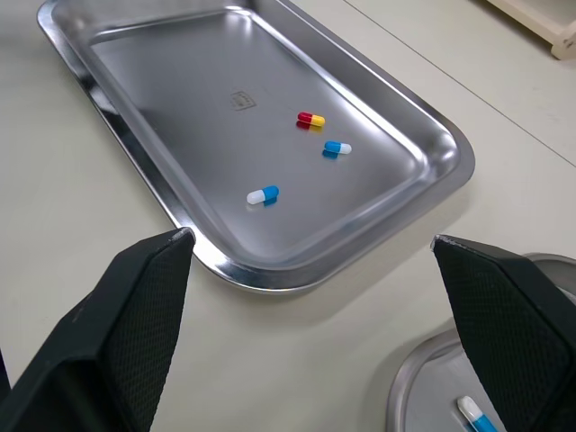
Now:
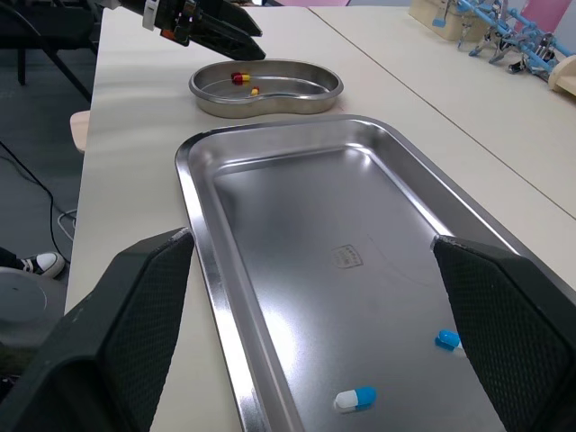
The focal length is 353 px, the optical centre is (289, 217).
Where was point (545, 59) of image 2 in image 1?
out of view
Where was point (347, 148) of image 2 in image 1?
[228, 12]
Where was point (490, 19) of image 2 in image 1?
out of view
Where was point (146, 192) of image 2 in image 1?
[14, 65]
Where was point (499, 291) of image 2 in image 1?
on the gripper
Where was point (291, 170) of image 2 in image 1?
[173, 35]
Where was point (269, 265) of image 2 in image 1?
[169, 115]
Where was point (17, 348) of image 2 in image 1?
out of view
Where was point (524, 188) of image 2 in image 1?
[388, 38]
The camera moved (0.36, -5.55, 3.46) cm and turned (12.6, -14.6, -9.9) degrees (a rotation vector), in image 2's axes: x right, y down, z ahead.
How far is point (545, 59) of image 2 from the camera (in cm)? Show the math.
Match in image 1: out of view, so can't triangulate
Depth by eye: about 55.0 cm
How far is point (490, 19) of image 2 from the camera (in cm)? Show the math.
Match in image 1: out of view, so can't triangulate
Depth by eye: about 58.7 cm
